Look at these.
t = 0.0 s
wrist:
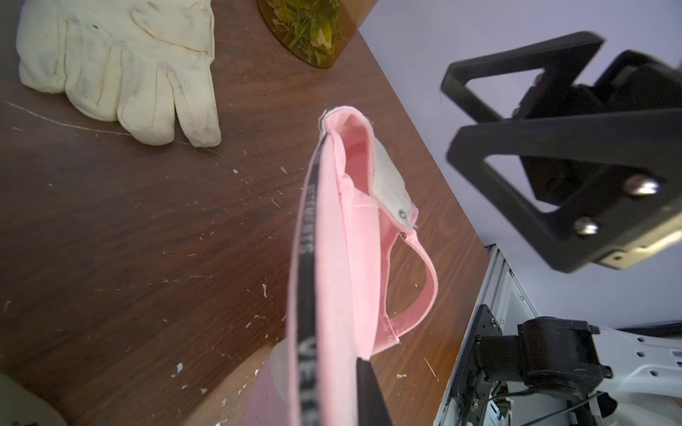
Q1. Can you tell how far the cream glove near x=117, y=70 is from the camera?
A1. Its depth is about 206mm.

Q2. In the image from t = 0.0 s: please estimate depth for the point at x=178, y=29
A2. That's 254mm.

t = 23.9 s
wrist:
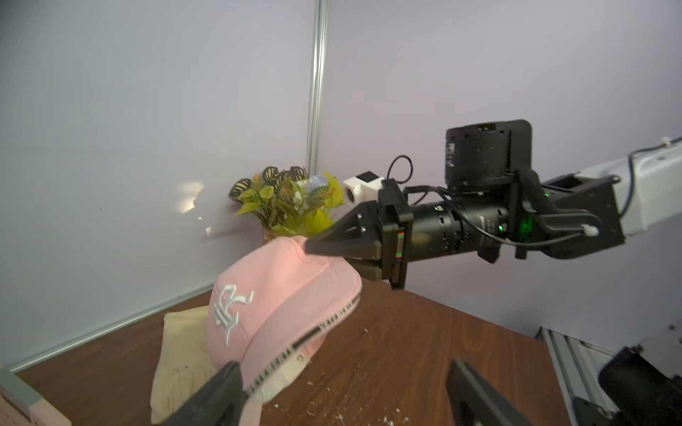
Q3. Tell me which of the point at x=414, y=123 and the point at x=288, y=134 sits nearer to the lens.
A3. The point at x=414, y=123 is nearer.

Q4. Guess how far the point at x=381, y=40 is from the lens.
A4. The point at x=381, y=40 sits about 606mm away.

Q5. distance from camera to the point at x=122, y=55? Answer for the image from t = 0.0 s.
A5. The camera is 211mm from the point at x=122, y=55.

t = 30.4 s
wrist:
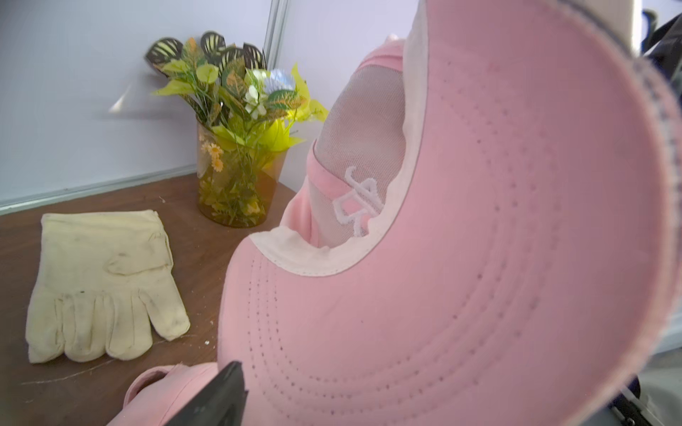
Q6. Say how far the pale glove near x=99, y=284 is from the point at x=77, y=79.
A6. Somewhere around 283mm.

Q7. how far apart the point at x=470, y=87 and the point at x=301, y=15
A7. Close to 655mm.

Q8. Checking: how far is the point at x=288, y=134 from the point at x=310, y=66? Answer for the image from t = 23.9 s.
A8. Close to 202mm.

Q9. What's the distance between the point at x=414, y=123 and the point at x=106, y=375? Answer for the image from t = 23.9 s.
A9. It's about 745mm.

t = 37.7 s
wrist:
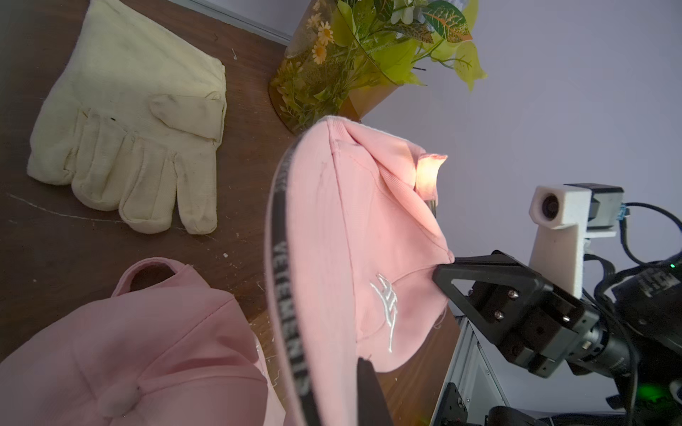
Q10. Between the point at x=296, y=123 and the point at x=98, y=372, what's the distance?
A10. The distance is about 362mm.

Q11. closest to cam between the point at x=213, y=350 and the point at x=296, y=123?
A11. The point at x=213, y=350, I think.

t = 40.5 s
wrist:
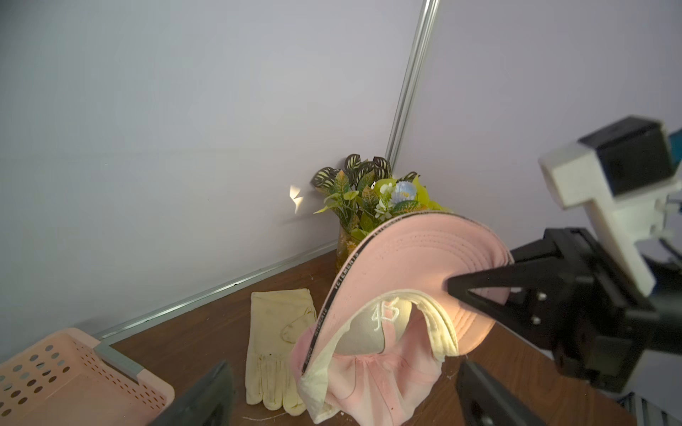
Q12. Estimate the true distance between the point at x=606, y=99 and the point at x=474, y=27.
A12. Roughly 287mm.

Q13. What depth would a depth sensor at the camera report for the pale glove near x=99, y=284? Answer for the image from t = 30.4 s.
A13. 295mm, roughly.

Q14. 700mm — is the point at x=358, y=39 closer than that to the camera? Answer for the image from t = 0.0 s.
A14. yes

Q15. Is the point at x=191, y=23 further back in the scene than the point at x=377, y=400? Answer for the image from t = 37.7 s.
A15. yes

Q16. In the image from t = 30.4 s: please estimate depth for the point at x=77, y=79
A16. The point at x=77, y=79 sits about 345mm away.

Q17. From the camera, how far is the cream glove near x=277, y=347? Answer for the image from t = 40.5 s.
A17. I'd estimate 443mm.

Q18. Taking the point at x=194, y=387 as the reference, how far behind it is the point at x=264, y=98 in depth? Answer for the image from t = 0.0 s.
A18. The gap is 131mm.

